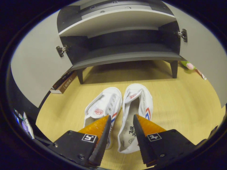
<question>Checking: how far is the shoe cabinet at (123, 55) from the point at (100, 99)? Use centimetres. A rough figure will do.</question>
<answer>19 centimetres</answer>
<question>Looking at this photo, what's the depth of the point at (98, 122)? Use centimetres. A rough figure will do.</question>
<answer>11 centimetres</answer>
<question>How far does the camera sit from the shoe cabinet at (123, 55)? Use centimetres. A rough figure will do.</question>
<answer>25 centimetres</answer>
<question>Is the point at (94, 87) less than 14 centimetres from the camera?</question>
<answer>No</answer>
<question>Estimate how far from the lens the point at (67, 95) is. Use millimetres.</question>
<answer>353 millimetres</answer>
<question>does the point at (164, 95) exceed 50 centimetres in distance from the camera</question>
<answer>No</answer>
